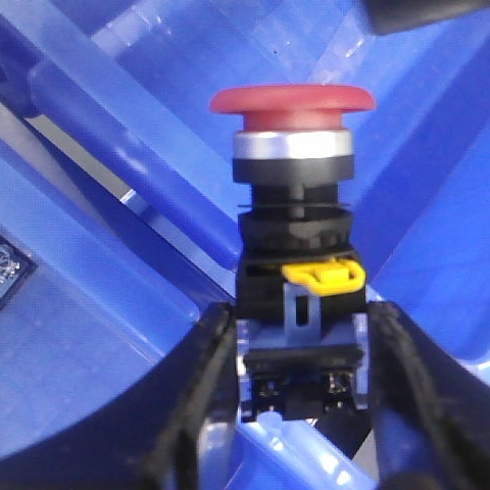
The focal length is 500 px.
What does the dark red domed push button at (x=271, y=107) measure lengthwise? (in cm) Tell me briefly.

Lengthwise, the dark red domed push button at (x=271, y=107) comes in at around 3.6 cm.

